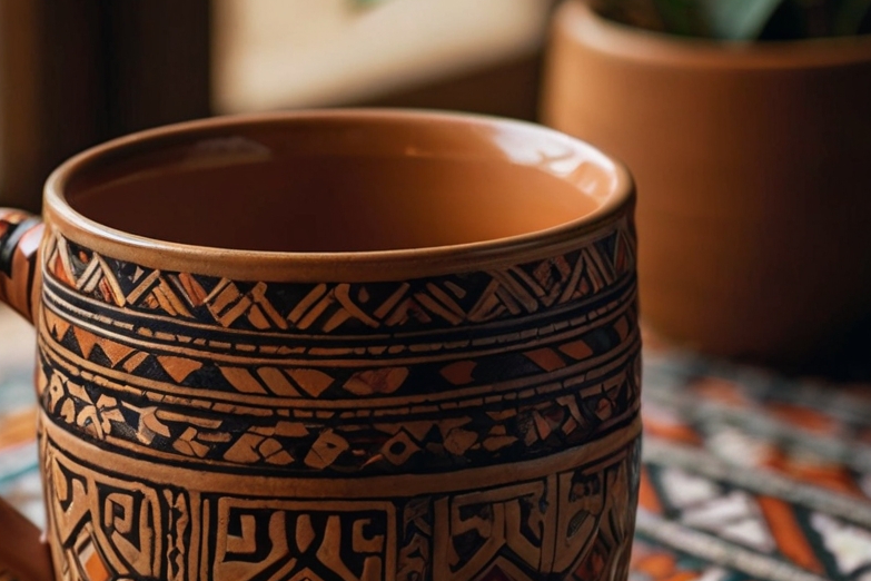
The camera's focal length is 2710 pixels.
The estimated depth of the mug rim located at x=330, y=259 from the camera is 392 millimetres.
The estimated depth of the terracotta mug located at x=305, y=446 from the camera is 401 millimetres.
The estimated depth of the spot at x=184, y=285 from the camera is 399 millimetres.
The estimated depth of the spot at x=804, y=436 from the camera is 612 millimetres.
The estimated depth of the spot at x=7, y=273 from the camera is 435 millimetres.
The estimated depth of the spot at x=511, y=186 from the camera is 459 millimetres.
